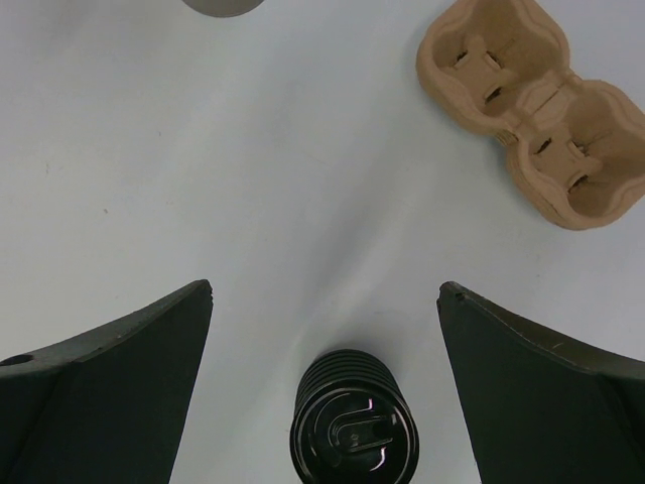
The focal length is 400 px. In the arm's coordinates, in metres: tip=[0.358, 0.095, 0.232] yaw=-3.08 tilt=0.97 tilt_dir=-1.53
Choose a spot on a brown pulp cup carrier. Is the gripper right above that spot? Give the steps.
Brown pulp cup carrier: pixel (494, 55)
Where the gripper would land: (322, 282)
Gap right in the picture ≈ 0.155 m
Gap up in the picture ≈ 0.199 m
Picture right, in the arm's axes = (cos(yaw), sin(yaw)) = (cos(-3.08), sin(-3.08)) = (-0.998, -0.062)
Picture up, in the arm's axes = (-sin(yaw), cos(yaw)) = (0.062, -0.998)
Move = gap right * picture right + gap up * picture up = 0.155 * (-0.998, -0.062) + 0.199 * (0.062, -0.998) = (-0.142, -0.208) m
New position = tip + move = (0.358, 0.095) + (-0.142, -0.208) = (0.216, -0.113) m
Distance to move = sqrt((-0.142)^2 + (-0.208)^2) = 0.252 m
Lined up (within 0.02 m)? 0.252 >= 0.02, so no
